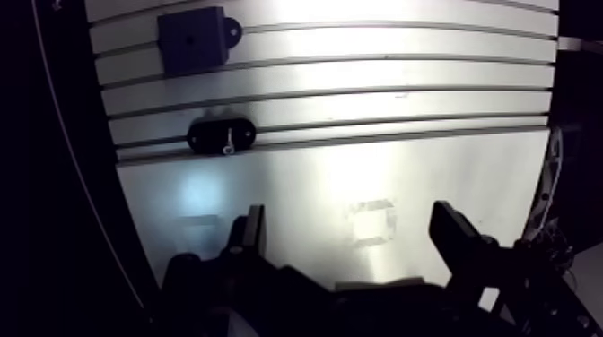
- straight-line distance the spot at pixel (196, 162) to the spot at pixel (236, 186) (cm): 7
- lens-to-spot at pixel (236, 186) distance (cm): 54
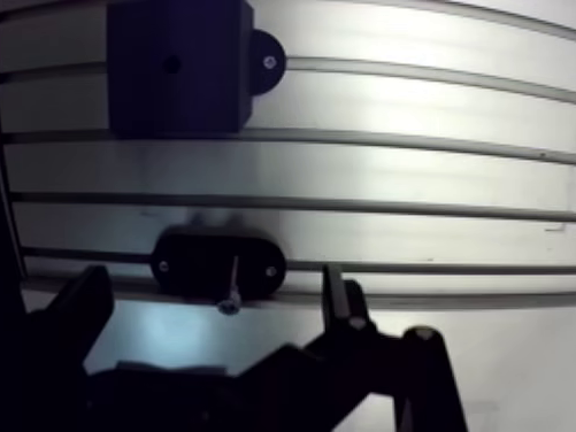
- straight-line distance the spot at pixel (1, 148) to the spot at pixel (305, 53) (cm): 25
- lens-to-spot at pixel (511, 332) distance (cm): 35
